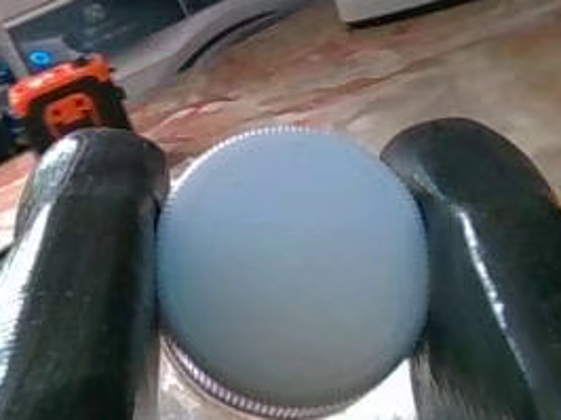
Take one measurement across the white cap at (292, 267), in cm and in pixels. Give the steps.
Physical span ≈ 2.8 cm
Edges: (292, 129), (292, 406)
Apparent span = 406 - 129 = 277 px
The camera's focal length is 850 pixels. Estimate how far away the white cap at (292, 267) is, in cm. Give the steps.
Depth = focal length × physical span / apparent span = 850 × 2.8 / 277 = 8.6 cm
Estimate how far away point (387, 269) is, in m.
0.083
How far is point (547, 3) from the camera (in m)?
0.714
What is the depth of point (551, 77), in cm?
56.6
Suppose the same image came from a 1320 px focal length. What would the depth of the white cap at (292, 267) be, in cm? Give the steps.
Depth = focal length × physical span / apparent span = 1320 × 2.8 / 277 = 13.3 cm
